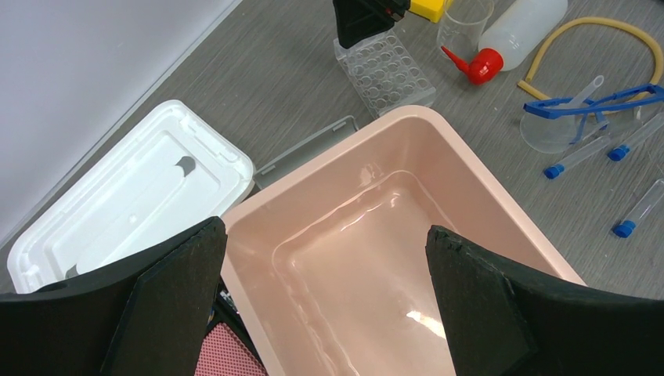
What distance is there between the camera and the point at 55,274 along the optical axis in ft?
1.311

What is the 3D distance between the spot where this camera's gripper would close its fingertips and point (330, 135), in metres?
0.162

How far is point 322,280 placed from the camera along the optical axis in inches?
15.08

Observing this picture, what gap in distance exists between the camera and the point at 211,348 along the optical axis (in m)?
0.357

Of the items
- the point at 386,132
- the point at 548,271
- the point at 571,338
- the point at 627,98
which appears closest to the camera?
the point at 571,338

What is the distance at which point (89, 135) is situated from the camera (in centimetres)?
48.3

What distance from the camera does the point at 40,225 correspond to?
1.417 ft

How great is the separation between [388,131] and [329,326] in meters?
0.220

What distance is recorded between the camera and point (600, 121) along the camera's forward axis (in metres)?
0.388

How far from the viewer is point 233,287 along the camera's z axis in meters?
0.251

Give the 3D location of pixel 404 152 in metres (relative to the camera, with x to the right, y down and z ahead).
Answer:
(0.071, -0.036, 0.331)

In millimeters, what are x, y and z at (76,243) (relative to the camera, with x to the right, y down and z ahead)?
(-317, 67, 415)

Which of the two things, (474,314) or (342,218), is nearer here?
(474,314)

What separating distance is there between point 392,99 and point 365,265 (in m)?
0.200

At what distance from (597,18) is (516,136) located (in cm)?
20.9

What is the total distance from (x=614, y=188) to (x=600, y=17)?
240mm

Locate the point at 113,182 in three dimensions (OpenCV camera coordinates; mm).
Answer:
(-286, -9, 438)

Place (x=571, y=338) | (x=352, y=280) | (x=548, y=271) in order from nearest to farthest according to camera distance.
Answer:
(x=571, y=338) → (x=548, y=271) → (x=352, y=280)

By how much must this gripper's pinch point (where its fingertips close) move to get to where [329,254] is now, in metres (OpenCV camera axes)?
(0.000, 0.058, 0.242)

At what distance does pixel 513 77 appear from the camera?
43.6cm

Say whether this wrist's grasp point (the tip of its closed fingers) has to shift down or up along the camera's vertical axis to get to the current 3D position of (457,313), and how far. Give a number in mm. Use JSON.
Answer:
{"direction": "down", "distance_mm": 23}

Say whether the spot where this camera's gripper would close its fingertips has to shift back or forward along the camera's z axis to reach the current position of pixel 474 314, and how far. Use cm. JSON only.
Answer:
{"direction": "back", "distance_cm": 5.0}

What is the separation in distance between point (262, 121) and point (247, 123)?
0.87 inches

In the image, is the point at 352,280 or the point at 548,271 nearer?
the point at 548,271

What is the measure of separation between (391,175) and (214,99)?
279mm

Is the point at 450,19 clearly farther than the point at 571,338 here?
Yes

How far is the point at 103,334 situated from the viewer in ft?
0.227
